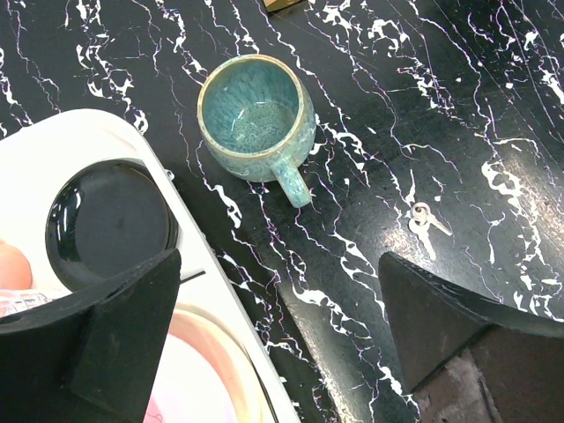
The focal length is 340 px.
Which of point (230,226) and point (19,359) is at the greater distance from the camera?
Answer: point (230,226)
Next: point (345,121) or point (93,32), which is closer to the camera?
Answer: point (345,121)
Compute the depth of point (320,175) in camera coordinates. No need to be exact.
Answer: roughly 36 cm
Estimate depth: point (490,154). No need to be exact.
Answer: roughly 34 cm
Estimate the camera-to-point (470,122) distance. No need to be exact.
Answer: roughly 34 cm
